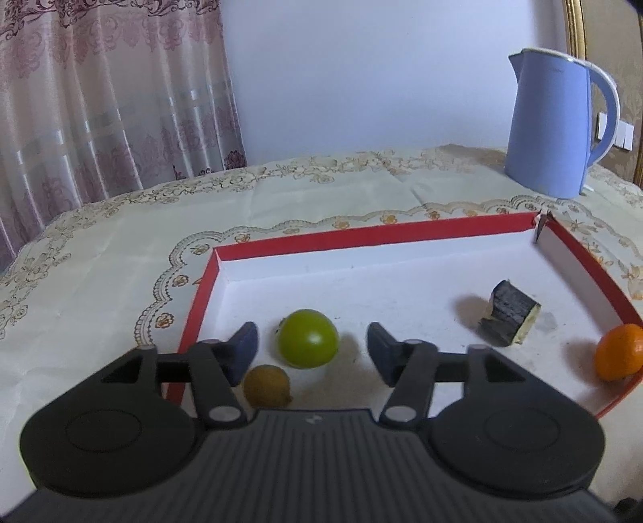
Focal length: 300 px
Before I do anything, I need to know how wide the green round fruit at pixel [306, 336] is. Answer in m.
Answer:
0.036
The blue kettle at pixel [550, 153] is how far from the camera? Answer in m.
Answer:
0.331
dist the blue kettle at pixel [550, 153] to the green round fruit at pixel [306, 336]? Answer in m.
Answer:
0.448
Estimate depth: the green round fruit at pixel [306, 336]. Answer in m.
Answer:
0.160
